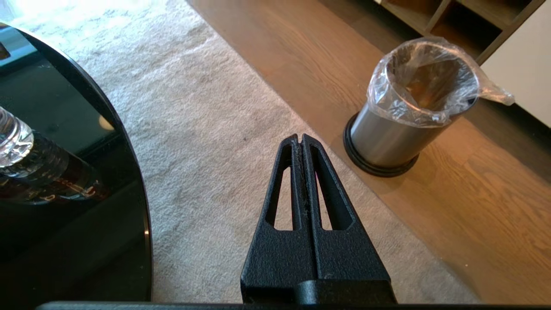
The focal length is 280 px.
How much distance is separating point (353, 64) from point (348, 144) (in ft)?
1.138

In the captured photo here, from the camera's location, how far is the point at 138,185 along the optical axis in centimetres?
34.2

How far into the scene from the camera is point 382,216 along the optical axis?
30.64 inches

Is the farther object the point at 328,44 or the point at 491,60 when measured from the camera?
the point at 328,44

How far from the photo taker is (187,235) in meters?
0.740

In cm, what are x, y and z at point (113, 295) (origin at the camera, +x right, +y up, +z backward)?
(-17.1, -14.2, -29.5)

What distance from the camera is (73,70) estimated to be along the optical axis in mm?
397

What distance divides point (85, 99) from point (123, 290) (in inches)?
10.44

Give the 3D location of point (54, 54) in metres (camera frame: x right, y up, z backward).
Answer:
(-0.325, 0.158, -0.409)

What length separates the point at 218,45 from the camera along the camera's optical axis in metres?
1.024

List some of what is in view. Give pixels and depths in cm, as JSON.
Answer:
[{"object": "rug", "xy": [206, 128], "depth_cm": 87.7}]

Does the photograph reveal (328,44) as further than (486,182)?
Yes

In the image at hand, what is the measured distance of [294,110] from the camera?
3.027ft

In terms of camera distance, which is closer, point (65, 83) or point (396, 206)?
point (65, 83)

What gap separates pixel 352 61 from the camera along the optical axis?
1020 millimetres

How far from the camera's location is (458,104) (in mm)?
582

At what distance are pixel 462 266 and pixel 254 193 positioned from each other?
58.6 cm

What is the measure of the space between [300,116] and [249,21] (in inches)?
18.67
